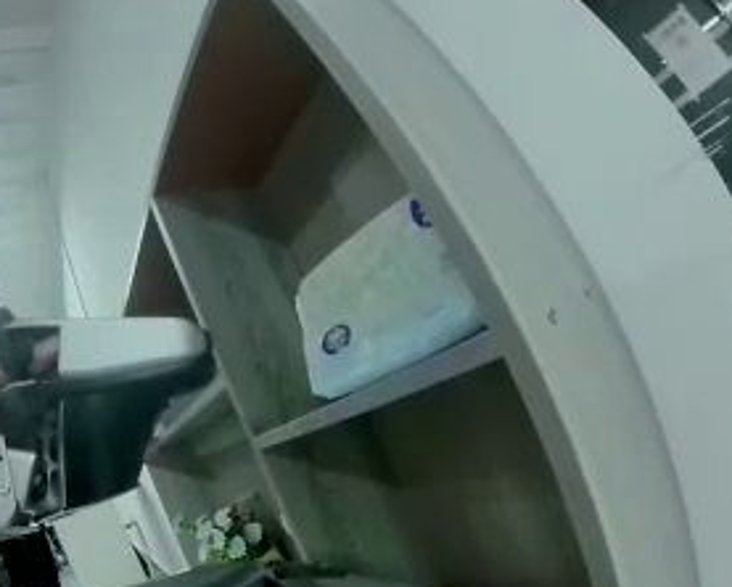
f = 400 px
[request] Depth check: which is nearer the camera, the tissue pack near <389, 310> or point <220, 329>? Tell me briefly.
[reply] Going with the tissue pack near <389, 310>.
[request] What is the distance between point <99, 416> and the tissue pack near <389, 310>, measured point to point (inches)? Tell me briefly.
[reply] Around 7.0 in, point to point.
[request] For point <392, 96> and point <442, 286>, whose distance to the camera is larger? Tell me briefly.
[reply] Point <442, 286> is deeper.
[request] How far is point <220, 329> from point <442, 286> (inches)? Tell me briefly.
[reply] About 9.0 in, straight-line.
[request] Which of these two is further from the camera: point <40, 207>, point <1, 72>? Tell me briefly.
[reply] Point <40, 207>, I'd say.
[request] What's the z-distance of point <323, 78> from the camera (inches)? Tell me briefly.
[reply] I'd estimate 14.4 in.
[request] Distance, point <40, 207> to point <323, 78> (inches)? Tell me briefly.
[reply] Around 104.1 in.
